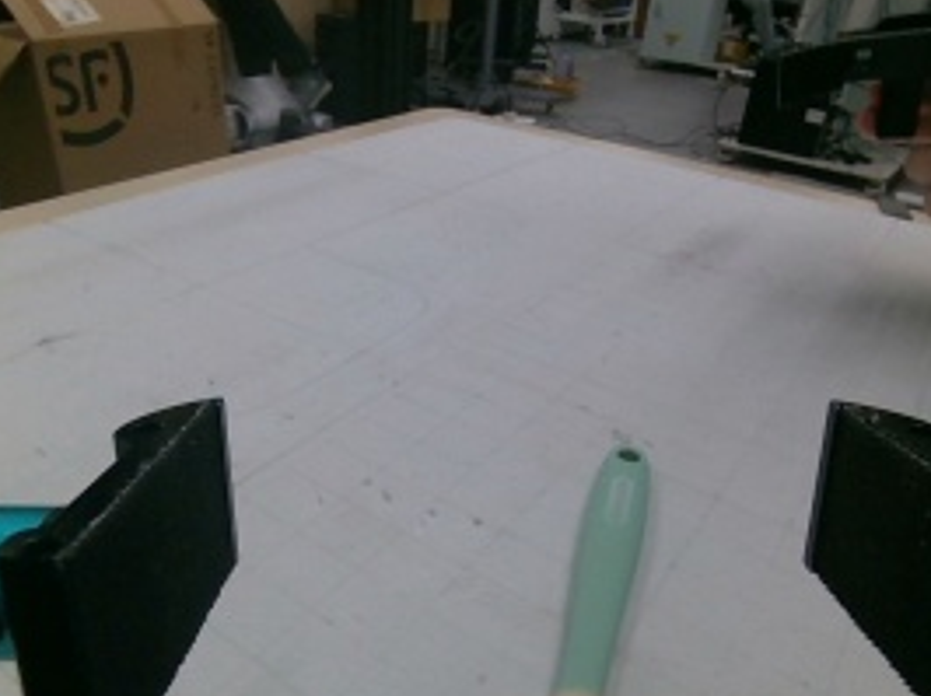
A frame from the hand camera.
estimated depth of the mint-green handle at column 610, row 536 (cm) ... 23.0
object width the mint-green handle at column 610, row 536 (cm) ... 1.7
